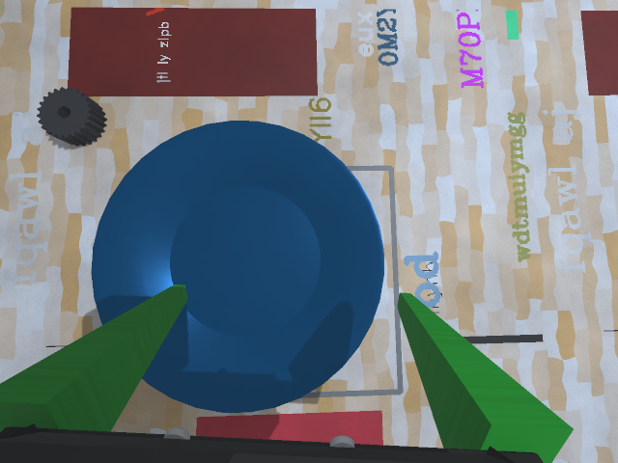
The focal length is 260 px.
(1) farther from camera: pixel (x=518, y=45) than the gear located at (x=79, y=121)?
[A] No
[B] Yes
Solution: B
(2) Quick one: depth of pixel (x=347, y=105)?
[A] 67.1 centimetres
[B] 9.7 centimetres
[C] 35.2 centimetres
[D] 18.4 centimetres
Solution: D
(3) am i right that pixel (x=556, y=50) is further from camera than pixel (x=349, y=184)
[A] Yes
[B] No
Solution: A
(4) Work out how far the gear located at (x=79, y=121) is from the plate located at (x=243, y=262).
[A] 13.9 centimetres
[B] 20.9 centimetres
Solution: A
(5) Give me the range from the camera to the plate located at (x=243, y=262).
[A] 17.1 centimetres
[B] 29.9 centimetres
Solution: A
